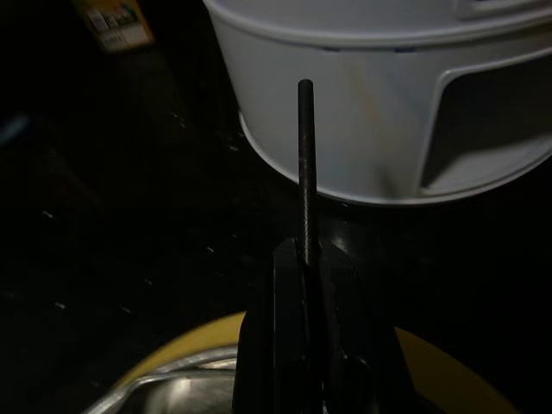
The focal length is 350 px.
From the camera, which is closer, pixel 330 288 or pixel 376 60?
pixel 330 288

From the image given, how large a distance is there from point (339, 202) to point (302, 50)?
0.10 m

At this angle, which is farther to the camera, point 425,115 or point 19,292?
point 19,292

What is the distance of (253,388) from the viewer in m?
0.06

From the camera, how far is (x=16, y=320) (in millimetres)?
204

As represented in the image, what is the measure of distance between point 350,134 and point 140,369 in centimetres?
13.6

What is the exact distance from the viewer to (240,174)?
0.781 feet

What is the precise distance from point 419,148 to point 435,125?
0.045 ft

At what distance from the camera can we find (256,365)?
0.06 metres

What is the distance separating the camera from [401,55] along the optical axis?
0.12m

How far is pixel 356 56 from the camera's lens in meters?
0.12

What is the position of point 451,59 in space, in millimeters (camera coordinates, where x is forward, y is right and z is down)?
(117, 58, -47)

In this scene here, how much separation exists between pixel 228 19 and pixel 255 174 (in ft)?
0.34

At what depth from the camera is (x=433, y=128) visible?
0.477ft

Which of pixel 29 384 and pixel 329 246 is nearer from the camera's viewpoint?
pixel 329 246

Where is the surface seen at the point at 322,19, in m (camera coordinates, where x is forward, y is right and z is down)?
(0.118, 0.015, -0.061)

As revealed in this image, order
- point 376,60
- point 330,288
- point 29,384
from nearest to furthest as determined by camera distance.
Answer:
point 330,288 → point 376,60 → point 29,384

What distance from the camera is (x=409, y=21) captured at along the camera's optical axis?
0.11 meters

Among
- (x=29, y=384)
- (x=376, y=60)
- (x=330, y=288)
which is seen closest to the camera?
(x=330, y=288)

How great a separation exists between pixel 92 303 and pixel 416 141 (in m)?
0.19

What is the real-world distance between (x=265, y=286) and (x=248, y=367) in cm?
1.9

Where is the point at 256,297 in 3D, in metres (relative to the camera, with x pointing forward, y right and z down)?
(0.077, -0.005, 0.022)

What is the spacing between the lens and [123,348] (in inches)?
7.17
